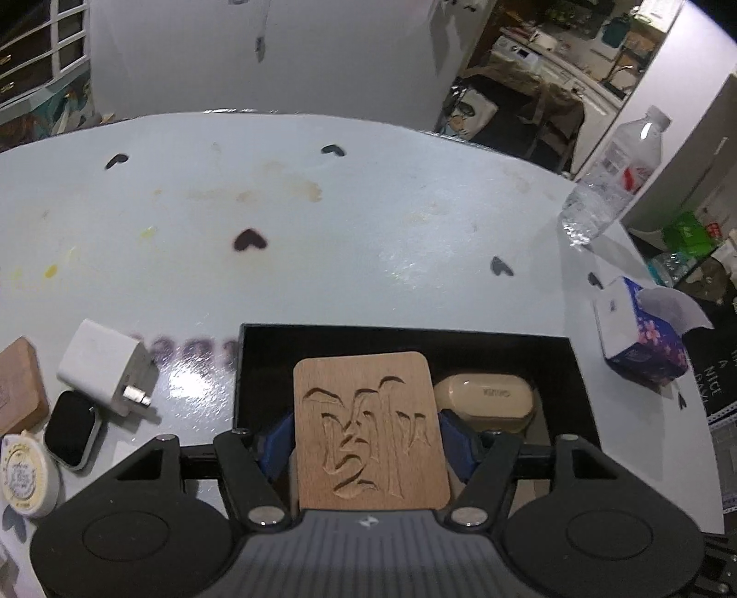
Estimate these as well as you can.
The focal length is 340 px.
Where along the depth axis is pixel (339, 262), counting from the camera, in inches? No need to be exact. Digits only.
10

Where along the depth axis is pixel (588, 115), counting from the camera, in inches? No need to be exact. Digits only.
52

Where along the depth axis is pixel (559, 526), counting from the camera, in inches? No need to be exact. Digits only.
2

